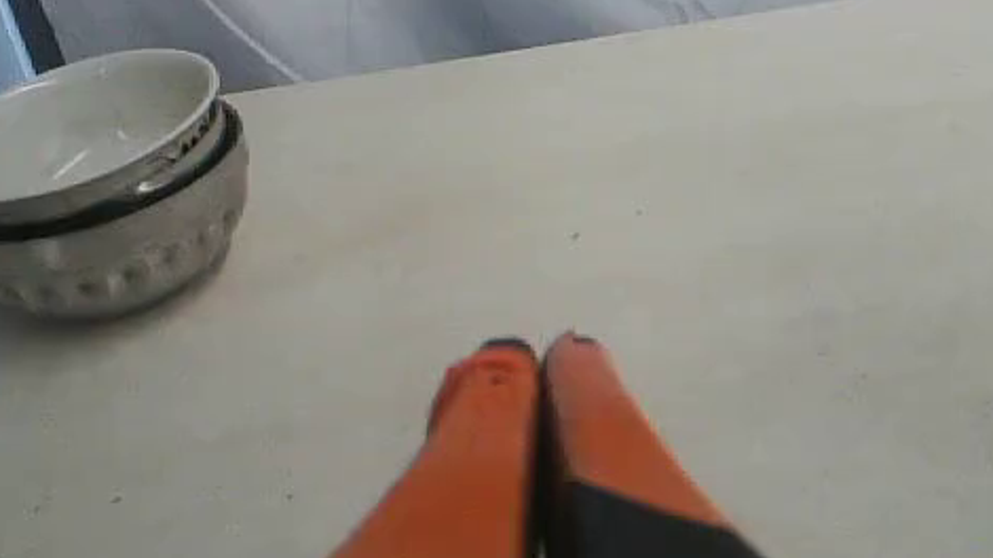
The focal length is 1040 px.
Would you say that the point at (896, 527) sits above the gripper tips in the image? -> No.
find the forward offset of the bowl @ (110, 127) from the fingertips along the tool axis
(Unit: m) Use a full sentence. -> Measured along the approach axis, the fingertips are short of the bowl @ (110, 127) by 0.382 metres.
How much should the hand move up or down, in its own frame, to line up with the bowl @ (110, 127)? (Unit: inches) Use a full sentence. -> The TCP, moving up or down in the gripper's frame to center on the bowl @ (110, 127), needs to go 4.2 inches down.
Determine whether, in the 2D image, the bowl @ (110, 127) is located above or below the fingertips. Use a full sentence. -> In the 2D image, the bowl @ (110, 127) is above the fingertips.
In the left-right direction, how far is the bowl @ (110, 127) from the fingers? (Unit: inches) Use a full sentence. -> To be in line with the bowl @ (110, 127), the fingertips should slide 8.1 inches to the left.
